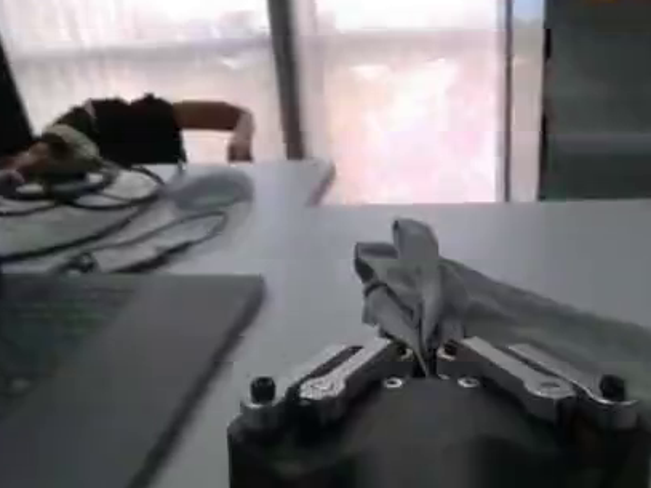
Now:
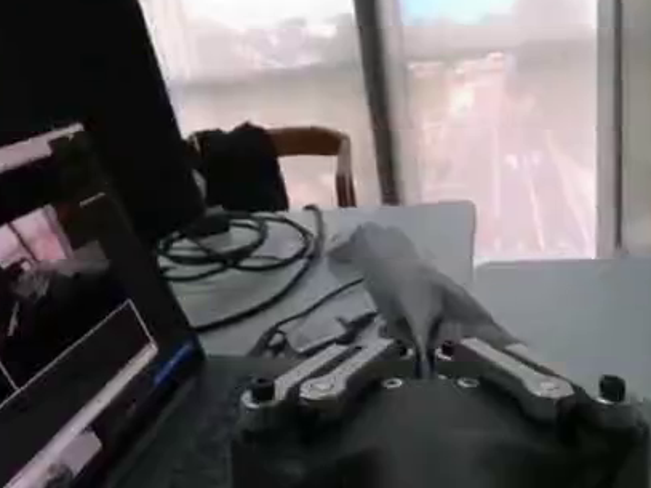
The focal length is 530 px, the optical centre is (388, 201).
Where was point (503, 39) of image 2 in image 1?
[408, 24]
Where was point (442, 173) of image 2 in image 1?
[348, 154]
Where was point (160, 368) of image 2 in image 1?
out of view
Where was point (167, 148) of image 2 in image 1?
out of view
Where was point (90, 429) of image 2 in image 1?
out of view
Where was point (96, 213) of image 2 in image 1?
out of view
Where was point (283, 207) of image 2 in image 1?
hidden
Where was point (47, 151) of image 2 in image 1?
out of view
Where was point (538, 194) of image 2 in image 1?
[440, 178]
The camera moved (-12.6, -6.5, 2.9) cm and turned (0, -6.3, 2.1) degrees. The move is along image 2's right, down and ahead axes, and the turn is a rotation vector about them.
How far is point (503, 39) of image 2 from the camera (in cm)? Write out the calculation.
Same point in image 1: (408, 24)
Lens distortion: small
Corrected for the turn = (408, 24) rotated by (0, 6.3, -2.1) degrees = (460, 21)
Disparity in x = 460 - 503 = -43 px
Pixels from centre = 460 - 388 = 72 px
Depth = (focal length * move right - pixels from centre * move ahead) / disparity = (530 * (-12.6) - 72 * 2.9) / (-43) = (-6678 - 208.8) / (-43) = -6886.8 / (-43) = 160.2 cm
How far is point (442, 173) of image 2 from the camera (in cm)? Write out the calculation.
Same point in image 1: (348, 154)
Lens distortion: small
Corrected for the turn = (348, 154) rotated by (0, 6.3, -2.1) degrees = (405, 155)
Disparity in x = 405 - 442 = -37 px
Pixels from centre = 405 - 388 = 17 px
Depth = (focal length * move right - pixels from centre * move ahead) / disparity = (530 * (-12.6) - 17 * 2.9) / (-37) = (-6678 - 49.3) / (-37) = -6727.3 / (-37) = 181.8 cm
